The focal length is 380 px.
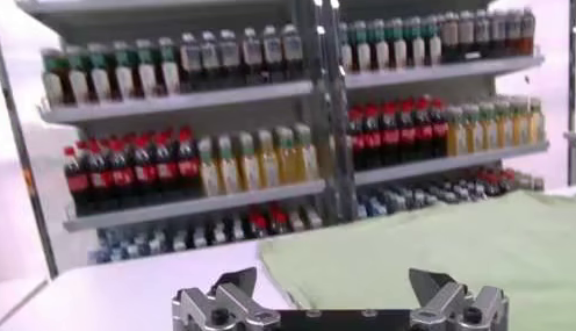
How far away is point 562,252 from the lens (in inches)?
15.62

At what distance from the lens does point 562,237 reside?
42.4 centimetres

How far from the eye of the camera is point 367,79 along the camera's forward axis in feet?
3.034

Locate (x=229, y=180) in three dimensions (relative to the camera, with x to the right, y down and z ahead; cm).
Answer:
(-13.6, 3.6, 91.0)

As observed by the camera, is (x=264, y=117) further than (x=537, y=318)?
Yes

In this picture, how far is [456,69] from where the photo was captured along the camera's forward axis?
980 millimetres

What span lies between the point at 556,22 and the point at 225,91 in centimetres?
167.4

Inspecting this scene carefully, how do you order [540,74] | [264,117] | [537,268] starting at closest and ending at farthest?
[537,268] < [264,117] < [540,74]

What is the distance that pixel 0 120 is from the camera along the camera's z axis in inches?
59.02

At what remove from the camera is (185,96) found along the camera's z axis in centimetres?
86.7

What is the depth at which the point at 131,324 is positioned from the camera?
1.191ft

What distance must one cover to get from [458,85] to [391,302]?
1.014m

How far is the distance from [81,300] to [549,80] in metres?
2.048

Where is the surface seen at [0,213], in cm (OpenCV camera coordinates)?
(-108.5, 18.1, 149.6)

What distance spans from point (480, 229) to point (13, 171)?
1.683 metres

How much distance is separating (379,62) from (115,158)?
659mm

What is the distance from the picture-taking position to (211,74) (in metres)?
0.904

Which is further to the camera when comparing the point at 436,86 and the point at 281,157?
the point at 436,86

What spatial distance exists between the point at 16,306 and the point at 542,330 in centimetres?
51.2

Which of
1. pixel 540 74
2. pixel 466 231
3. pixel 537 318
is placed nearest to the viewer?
pixel 537 318

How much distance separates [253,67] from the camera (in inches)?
36.48

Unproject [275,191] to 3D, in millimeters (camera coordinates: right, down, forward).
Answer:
(-28, 62, 920)

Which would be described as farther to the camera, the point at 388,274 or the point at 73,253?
the point at 73,253
